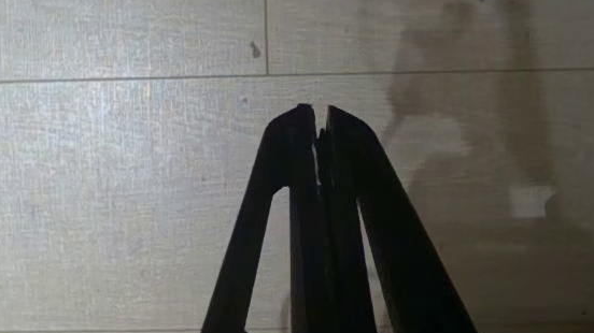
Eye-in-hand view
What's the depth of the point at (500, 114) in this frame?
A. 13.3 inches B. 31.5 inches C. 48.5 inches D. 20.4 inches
D
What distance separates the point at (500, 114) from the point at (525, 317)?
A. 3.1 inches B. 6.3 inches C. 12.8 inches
B
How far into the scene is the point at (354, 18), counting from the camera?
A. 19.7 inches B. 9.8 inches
A
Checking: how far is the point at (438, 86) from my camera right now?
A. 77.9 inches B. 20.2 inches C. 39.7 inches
B
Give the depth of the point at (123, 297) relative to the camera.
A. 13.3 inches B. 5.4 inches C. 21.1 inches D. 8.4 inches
C
